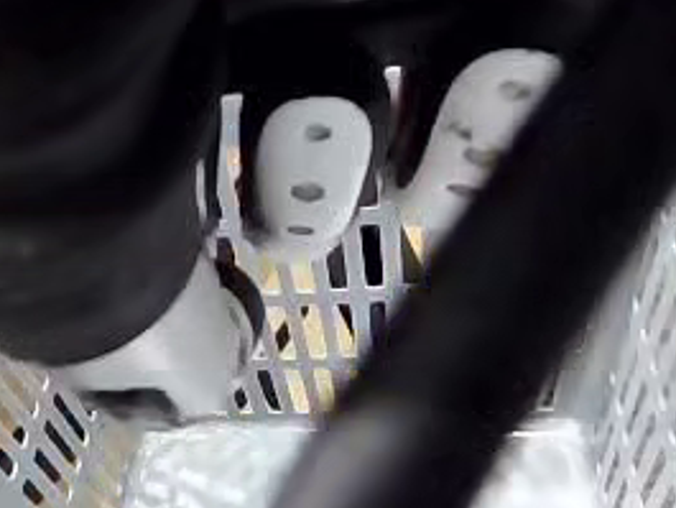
**Question:** what is distance of the surface at <6, 460> to the camera
**Answer:** 27.3 cm

**Question:** Pick the farther one: the surface at <39, 409> or the surface at <447, 149>.
**Answer:** The surface at <39, 409>

**Question:** Give me the range from the camera to the surface at <149, 57>.
**Answer:** 6.2 cm

**Question:** Tell me the distance between the surface at <149, 57> and the surface at <542, 276>.
**Answer:** 3.4 cm

**Question:** Camera distance of the surface at <90, 330>?
**Answer:** 8.3 cm

**Question:** distance from camera to the surface at <544, 259>?
**Answer:** 5.8 cm

**Question:** Give me the direct distance from the surface at <6, 460> to the surface at <39, 409>.
**Answer:** 3.1 cm

